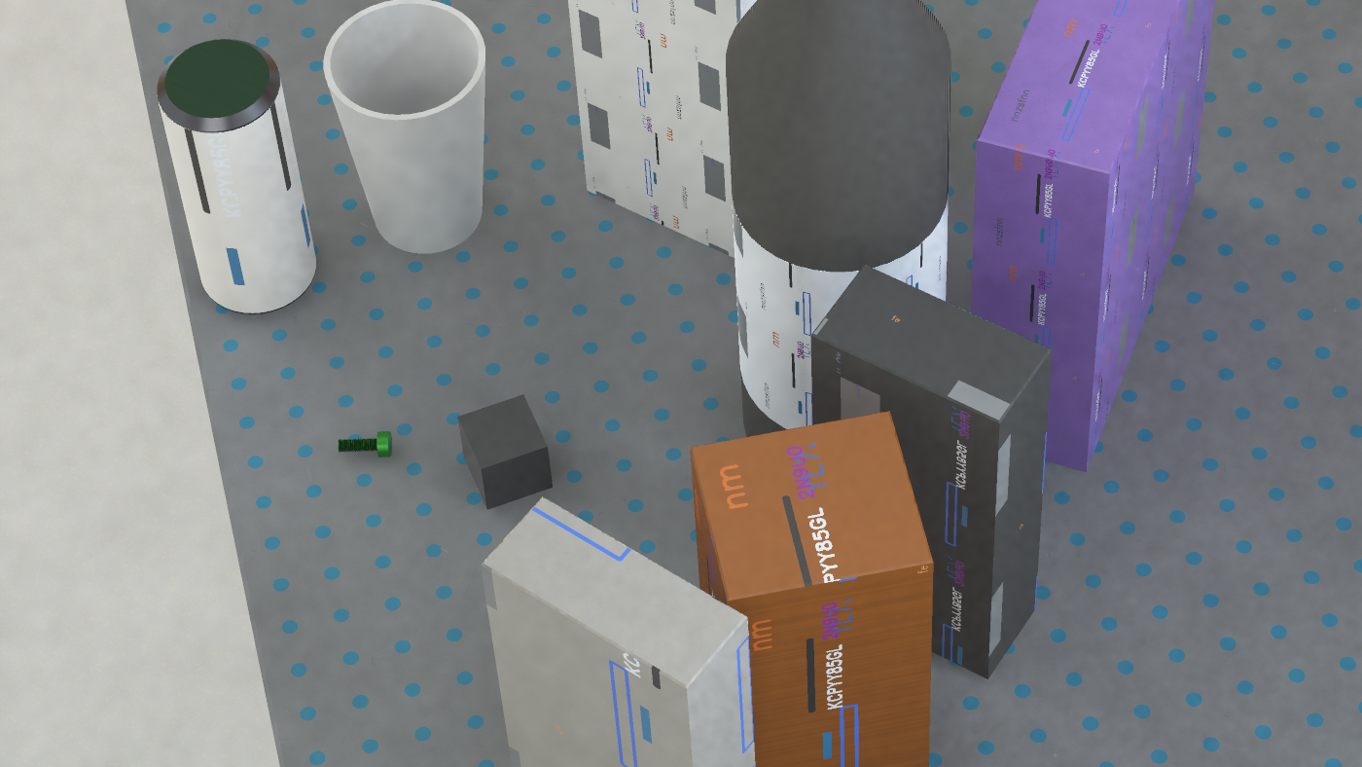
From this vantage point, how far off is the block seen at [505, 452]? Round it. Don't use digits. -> one hundred fifty-five centimetres
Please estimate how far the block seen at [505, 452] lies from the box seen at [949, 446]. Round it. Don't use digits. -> twenty-four centimetres
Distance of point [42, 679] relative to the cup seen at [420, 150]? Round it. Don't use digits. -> ninety-one centimetres
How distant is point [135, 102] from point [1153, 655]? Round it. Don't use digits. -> one hundred thirty-seven centimetres
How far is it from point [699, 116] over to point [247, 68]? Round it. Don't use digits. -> twenty centimetres
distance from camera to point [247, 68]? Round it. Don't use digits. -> one hundred fifty-five centimetres
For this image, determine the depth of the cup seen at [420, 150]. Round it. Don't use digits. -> one hundred fifty-nine centimetres
